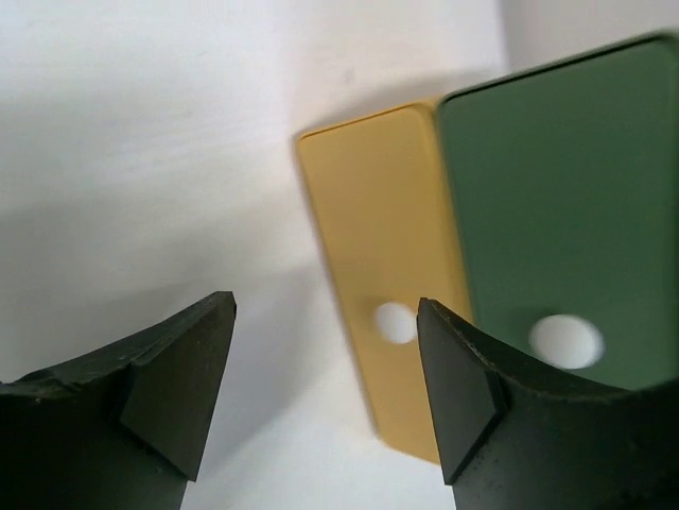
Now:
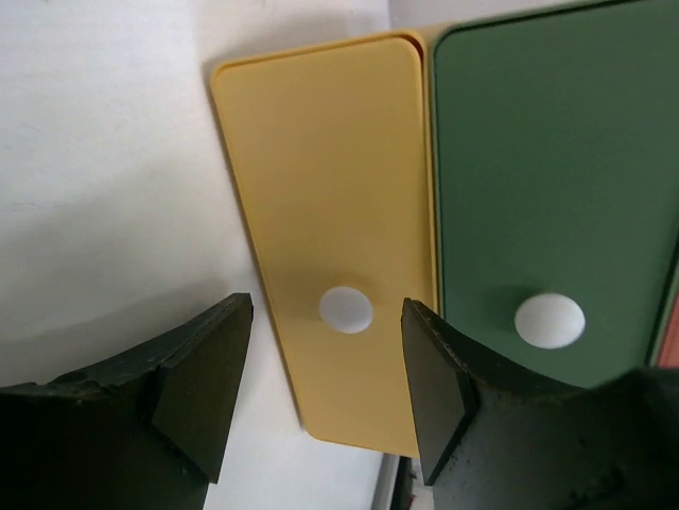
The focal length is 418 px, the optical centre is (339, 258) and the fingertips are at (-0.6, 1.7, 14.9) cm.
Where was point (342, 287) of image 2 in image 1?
[391, 303]
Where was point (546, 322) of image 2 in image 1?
[564, 342]
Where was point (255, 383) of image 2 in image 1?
[327, 384]
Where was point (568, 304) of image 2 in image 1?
[582, 325]
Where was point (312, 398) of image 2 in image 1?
[381, 407]
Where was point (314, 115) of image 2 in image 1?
[359, 168]
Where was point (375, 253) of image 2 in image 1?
[414, 274]
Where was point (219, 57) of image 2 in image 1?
[305, 130]
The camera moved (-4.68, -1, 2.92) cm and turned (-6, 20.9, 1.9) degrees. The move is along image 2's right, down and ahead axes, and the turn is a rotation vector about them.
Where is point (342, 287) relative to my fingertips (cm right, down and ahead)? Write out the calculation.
In image 1: (391, 303)
Lens distortion: small
Corrected for the turn = (391, 303) rotated by (6, -20.9, -1.9) degrees = (237, 260)
Shift in x = 237 - 342 = -105 px
Pixels from centre = 237 - 339 = -102 px
Depth = (focal length * move right - pixels from centre * move ahead) / shift = (418 * (-4.68) - (-102) * 2.92) / (-105) = (-1956.24 - (-297.84)) / (-105) = -1658.4 / (-105) = 15.8 cm
Right of the camera = (x - centre x) * depth / focal length = (342 - 339) * 15.8 / 418 = 0.1 cm
Down from the camera = (y - centre y) * depth / focal length = (287 - 258) * 15.8 / 418 = 1.1 cm
Offset = (right, down, depth) - fingertips = (0.1, 1.1, 15.8) - (-0.6, 1.7, 14.9) = (0.7, -0.6, 0.9) cm
Would the fingertips close on that exact spot? maybe
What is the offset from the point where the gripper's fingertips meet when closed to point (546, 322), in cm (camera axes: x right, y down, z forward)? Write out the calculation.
In image 1: (564, 342)
Lens distortion: small
Corrected for the turn = (564, 342) rotated by (6, -20.9, -1.9) degrees = (393, 286)
Shift in x = 393 - 546 = -153 px
Pixels from centre = 393 - 339 = 54 px
Depth = (focal length * move right - pixels from centre * move ahead) / shift = (418 * (-4.68) - 54 * 2.92) / (-153) = (-1956.24 - 157.68) / (-153) = -2113.92 / (-153) = 13.8 cm
Right of the camera = (x - centre x) * depth / focal length = (546 - 339) * 13.8 / 418 = 6.8 cm
Down from the camera = (y - centre y) * depth / focal length = (322 - 258) * 13.8 / 418 = 2.1 cm
Offset = (right, down, depth) - fingertips = (6.8, 2.1, 13.8) - (-0.6, 1.7, 14.9) = (7.4, 0.4, -1.1) cm
Would the fingertips close on that exact spot? no
